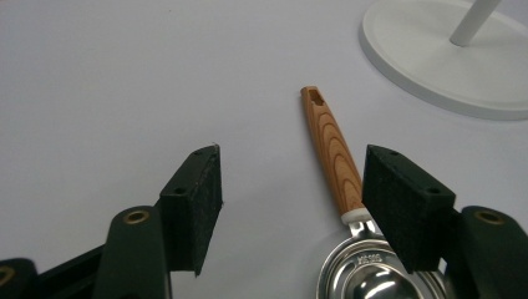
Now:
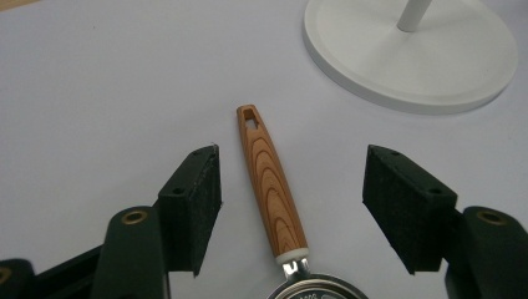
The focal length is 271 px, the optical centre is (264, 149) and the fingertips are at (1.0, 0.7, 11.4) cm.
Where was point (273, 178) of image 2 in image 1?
[340, 146]
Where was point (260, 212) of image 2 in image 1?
[325, 177]
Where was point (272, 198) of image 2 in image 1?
[339, 163]
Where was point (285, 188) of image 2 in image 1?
[350, 157]
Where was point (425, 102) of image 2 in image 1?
[480, 105]
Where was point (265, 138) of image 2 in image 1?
[330, 114]
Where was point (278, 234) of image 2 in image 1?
[346, 193]
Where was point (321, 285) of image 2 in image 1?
[384, 247]
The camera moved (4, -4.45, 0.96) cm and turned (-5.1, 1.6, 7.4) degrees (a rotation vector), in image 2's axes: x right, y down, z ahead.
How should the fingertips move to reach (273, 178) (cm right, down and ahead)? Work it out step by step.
In image 1: (340, 146)
Lens distortion: small
Without the rotation = (340, 146) rotated by (5.1, -1.6, -7.4) degrees = (330, 113)
Parallax in y = 113 - 178 = -65 px
Pixels from centre = 113 - 149 = -36 px
Depth = (focal length * move down - pixels from centre * move ahead) / parallax = (271 * (-4.45) - (-36) * 0.96) / (-65) = (-1205.95 - (-34.56)) / (-65) = -1171.39 / (-65) = 18.0 cm
Right of the camera = (x - centre x) * depth / focal length = (273 - 264) * 18.0 / 271 = 0.6 cm
Down from the camera = (y - centre y) * depth / focal length = (178 - 149) * 18.0 / 271 = 1.9 cm
From the fingertips = (right, down, depth) - fingertips = (0.6, 1.9, 18.0) - (1.0, 0.7, 11.4) = (-0.4, 1.2, 6.6) cm
Between the fingers? no
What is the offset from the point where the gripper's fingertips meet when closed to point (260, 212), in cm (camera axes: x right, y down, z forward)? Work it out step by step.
In image 1: (325, 177)
Lens distortion: small
Without the rotation = (325, 177) rotated by (5.1, -1.6, -7.4) degrees = (318, 145)
Parallax in y = 145 - 212 = -67 px
Pixels from centre = 145 - 149 = -4 px
Depth = (focal length * move down - pixels from centre * move ahead) / parallax = (271 * (-4.45) - (-4) * 0.96) / (-67) = (-1205.95 - (-3.84)) / (-67) = -1202.11 / (-67) = 17.9 cm
Right of the camera = (x - centre x) * depth / focal length = (260 - 264) * 17.9 / 271 = -0.3 cm
Down from the camera = (y - centre y) * depth / focal length = (212 - 149) * 17.9 / 271 = 4.2 cm
From the fingertips = (right, down, depth) - fingertips = (-0.3, 4.2, 17.9) - (1.0, 0.7, 11.4) = (-1.3, 3.5, 6.5) cm
Between the fingers? no
